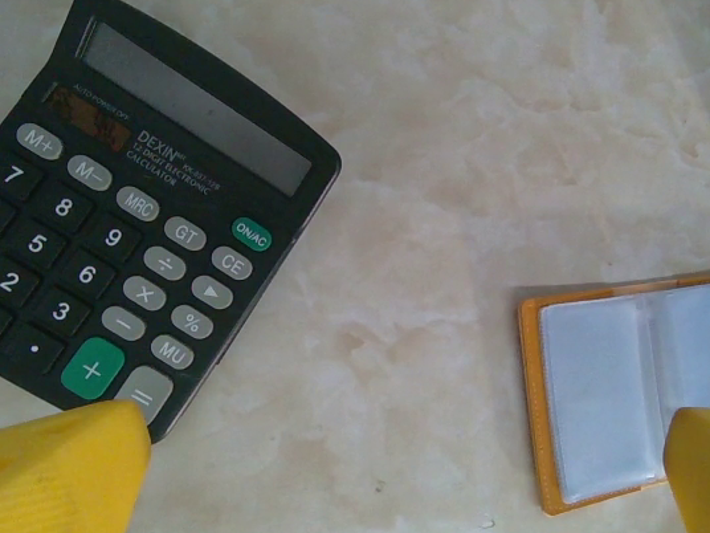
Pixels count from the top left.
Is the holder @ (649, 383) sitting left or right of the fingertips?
Right.

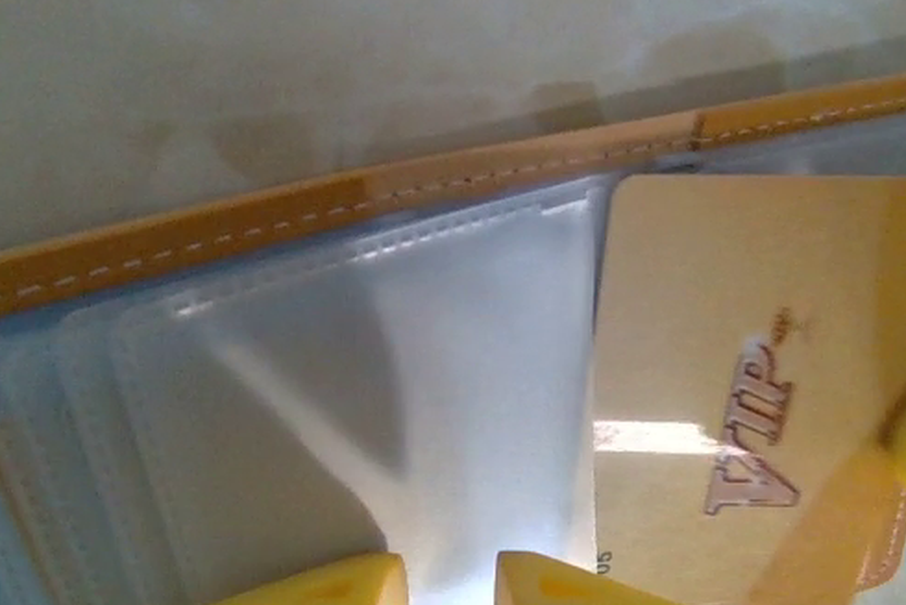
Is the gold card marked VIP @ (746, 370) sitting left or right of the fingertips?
Right.

